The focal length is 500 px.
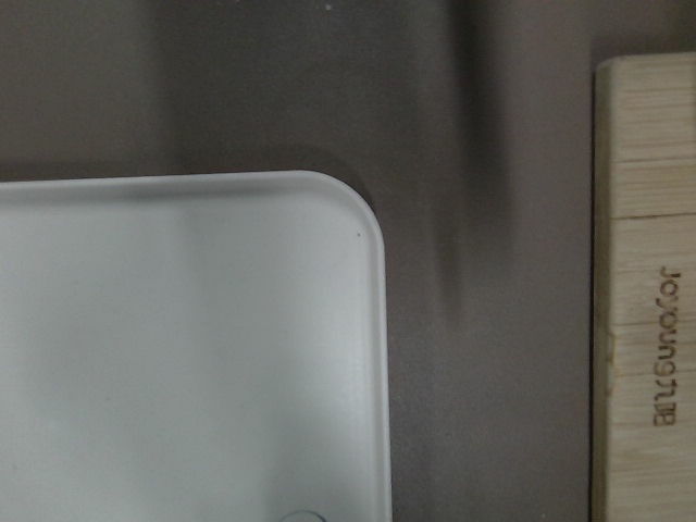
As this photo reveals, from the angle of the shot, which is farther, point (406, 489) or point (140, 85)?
point (406, 489)

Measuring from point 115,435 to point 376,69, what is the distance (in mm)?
203

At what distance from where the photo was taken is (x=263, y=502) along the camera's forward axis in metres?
0.24

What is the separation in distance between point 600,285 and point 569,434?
0.244 ft

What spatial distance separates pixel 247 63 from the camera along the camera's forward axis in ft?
0.69

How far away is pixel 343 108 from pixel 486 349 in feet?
0.41

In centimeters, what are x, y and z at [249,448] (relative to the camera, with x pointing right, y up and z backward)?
(-4.7, -8.9, -23.6)

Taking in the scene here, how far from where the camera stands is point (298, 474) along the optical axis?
238 millimetres

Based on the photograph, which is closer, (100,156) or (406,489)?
(100,156)

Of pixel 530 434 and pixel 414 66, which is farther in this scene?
pixel 530 434

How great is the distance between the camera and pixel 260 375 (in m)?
0.23

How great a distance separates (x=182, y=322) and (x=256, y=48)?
12.3 centimetres

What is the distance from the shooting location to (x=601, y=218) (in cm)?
21.4

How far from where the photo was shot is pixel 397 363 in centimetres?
23.2

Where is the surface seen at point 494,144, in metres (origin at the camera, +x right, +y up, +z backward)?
(0.063, 0.050, -0.217)

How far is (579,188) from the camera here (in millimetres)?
221

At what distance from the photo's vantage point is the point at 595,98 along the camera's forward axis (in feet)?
0.70

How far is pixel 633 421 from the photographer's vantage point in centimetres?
22.0

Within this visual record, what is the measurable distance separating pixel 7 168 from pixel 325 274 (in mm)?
144

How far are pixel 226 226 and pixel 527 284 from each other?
0.14 metres

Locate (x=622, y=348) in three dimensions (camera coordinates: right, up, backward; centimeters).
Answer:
(11.7, -3.8, -21.5)
